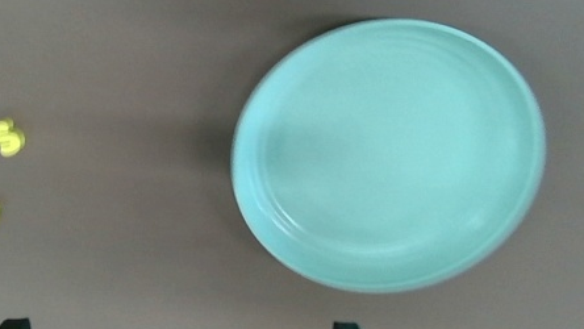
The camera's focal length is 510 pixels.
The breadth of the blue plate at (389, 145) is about 20 centimeters.
